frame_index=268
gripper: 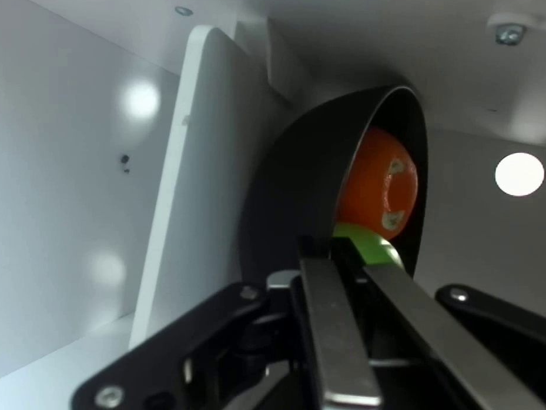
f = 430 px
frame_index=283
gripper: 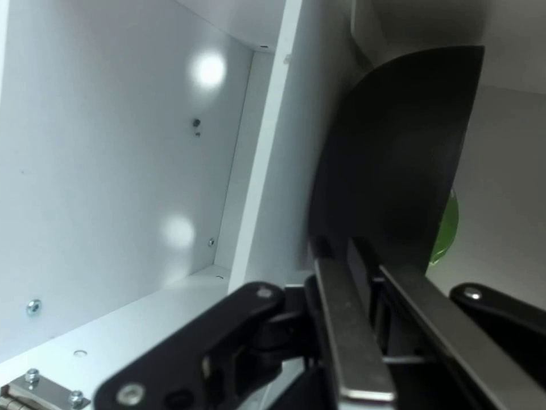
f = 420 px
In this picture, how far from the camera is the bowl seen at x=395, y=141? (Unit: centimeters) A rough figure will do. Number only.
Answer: 20
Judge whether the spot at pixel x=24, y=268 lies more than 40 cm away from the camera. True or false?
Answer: false
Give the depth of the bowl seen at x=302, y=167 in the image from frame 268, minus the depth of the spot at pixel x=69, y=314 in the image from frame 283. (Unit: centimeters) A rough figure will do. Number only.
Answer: -10
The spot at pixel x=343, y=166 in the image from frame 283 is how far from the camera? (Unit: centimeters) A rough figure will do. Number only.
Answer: 21
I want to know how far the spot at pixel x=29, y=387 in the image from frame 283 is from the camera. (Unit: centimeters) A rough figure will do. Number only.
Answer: 22
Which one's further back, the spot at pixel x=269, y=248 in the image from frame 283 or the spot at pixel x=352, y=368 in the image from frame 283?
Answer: spot at pixel x=269, y=248 in the image from frame 283
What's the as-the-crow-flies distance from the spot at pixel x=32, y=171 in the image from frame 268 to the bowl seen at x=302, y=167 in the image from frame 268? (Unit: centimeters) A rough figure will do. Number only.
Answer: 18
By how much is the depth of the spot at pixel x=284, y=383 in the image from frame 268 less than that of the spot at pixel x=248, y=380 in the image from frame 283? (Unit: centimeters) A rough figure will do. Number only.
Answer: 2
